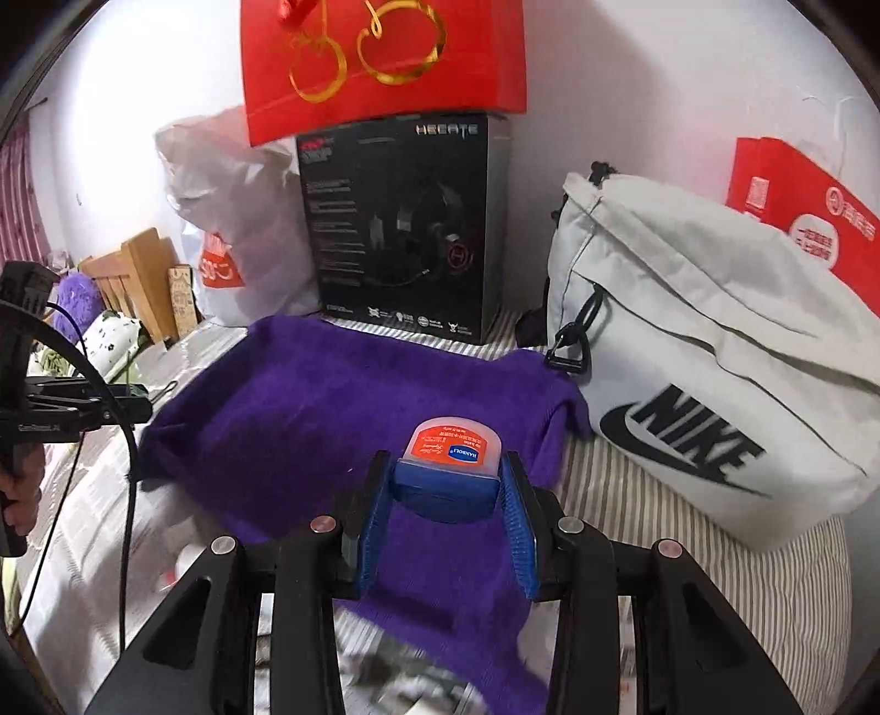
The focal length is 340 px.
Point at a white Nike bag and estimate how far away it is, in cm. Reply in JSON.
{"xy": [731, 368], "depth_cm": 15.2}
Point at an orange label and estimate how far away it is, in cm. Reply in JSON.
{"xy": [444, 443], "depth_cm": 11.2}
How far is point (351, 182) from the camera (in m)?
0.29
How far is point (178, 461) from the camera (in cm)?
19.9
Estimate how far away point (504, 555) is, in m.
0.18
